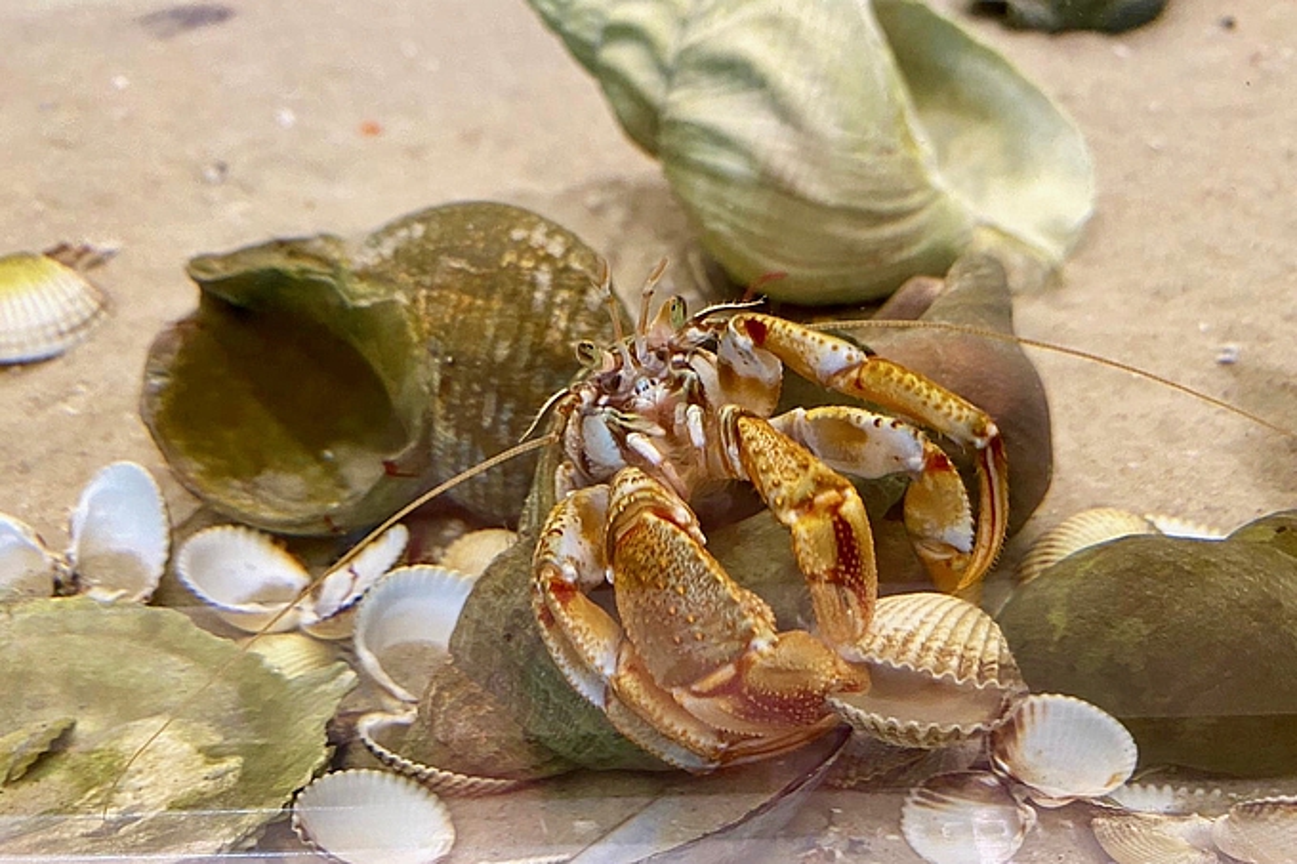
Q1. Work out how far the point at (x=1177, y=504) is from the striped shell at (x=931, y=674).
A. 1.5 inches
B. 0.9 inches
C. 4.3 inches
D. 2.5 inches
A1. C

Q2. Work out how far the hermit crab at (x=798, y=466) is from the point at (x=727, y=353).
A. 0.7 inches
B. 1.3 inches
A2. B

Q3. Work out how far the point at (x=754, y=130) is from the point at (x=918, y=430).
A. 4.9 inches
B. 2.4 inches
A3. A

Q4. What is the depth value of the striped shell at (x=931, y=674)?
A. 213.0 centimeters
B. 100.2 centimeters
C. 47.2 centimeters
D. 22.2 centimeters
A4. D

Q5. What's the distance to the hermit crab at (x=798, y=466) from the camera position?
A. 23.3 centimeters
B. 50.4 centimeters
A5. A

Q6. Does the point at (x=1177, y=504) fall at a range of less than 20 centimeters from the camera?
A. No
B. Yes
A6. A

